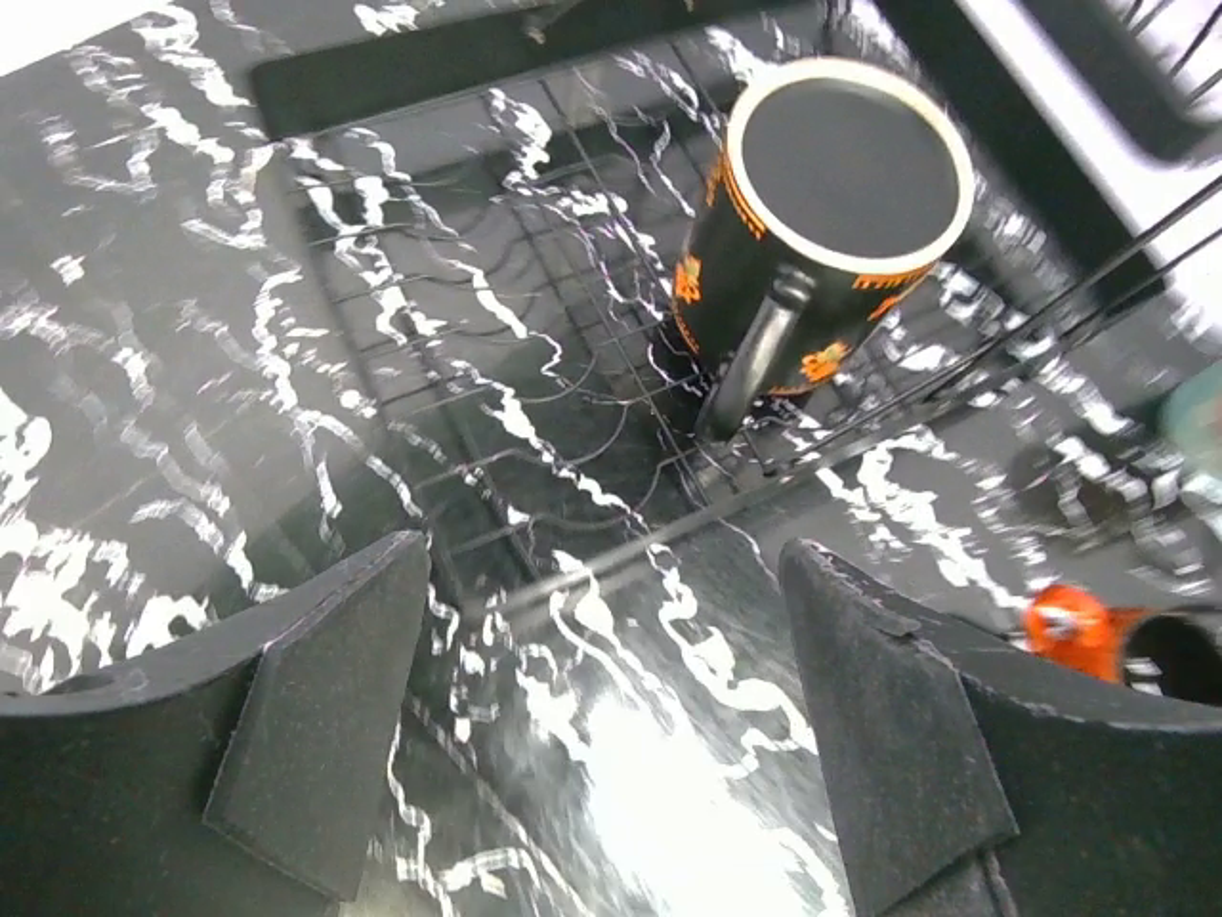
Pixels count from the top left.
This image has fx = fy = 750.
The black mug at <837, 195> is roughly 9.3 centimetres across.
